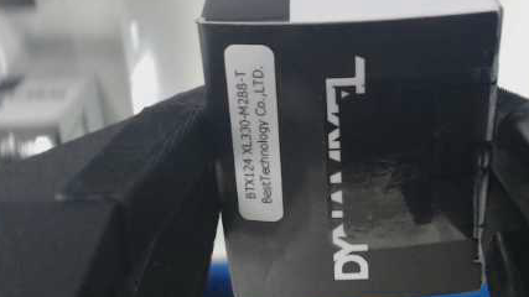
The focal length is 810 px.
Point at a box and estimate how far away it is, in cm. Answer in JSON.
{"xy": [351, 29], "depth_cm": 12.4}
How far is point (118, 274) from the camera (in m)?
0.096
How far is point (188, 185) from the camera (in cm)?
12.9
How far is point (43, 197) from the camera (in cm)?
9.0
